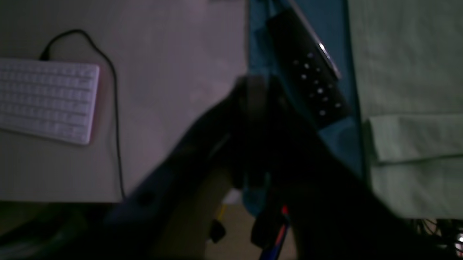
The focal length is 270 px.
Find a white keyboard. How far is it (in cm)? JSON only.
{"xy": [37, 99], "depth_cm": 43.3}
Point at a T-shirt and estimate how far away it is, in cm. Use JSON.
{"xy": [452, 59], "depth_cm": 27.3}
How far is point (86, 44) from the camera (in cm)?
44.5
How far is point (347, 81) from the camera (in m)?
0.305
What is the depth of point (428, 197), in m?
0.260
